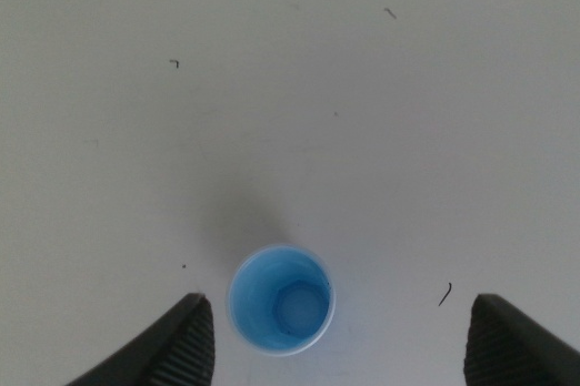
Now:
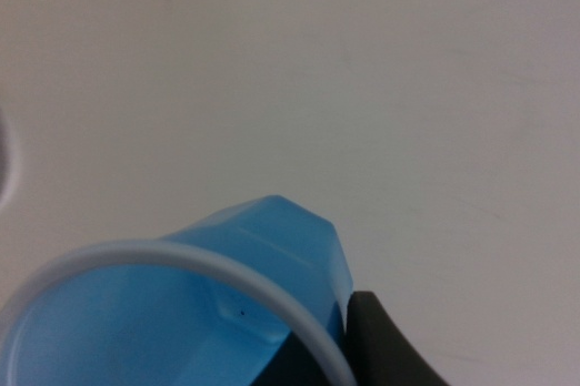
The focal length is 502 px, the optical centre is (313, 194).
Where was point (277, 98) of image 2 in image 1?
[158, 175]
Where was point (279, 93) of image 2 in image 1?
[160, 172]
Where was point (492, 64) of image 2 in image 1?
[287, 136]
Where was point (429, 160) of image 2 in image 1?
[256, 197]
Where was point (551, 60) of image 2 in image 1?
[320, 129]
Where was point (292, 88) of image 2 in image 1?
[168, 167]
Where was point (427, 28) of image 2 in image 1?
[247, 122]
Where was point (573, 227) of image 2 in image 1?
[348, 223]
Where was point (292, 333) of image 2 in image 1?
on the gripper
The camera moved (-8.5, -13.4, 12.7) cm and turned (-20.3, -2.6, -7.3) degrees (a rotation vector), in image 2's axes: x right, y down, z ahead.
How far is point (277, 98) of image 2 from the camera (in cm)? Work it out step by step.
In image 1: (158, 175)
Lens distortion: small
With the camera's turn undone = (158, 175) rotated by (20.3, 2.6, 7.3) degrees = (186, -32)
Shift in y = -32 - 98 = -130 px
Pixels from centre = -32 - 194 = -226 px
Depth = (focal length * move down - pixels from centre * move ahead) / shift = (502 * (-13.4) - (-226) * 12.7) / (-130) = (-6726.8 - (-2870.2)) / (-130) = -3856.6 / (-130) = 29.7 cm
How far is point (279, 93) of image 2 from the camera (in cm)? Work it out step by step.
In image 1: (160, 172)
Lens distortion: small
With the camera's turn undone = (160, 172) rotated by (20.3, 2.6, 7.3) degrees = (188, -35)
Shift in y = -35 - 93 = -128 px
Pixels from centre = -35 - 194 = -229 px
Depth = (focal length * move down - pixels from centre * move ahead) / shift = (502 * (-13.4) - (-229) * 12.7) / (-128) = (-6726.8 - (-2908.3)) / (-128) = -3818.5 / (-128) = 29.8 cm
